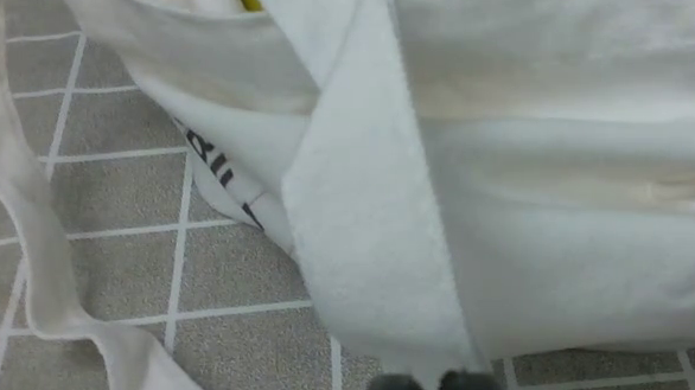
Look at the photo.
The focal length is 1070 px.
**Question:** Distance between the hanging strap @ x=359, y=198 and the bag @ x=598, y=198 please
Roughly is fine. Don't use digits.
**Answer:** three inches

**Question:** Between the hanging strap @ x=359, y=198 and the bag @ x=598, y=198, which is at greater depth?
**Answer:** the bag

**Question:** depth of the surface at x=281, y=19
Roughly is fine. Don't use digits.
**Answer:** eight inches

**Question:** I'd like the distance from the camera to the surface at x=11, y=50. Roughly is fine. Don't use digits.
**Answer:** sixteen inches

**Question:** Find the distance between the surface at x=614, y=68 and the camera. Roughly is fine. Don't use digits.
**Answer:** nine inches

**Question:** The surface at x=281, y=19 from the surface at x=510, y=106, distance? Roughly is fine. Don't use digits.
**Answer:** two inches

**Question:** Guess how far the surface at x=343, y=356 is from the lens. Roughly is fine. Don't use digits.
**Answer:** twelve inches

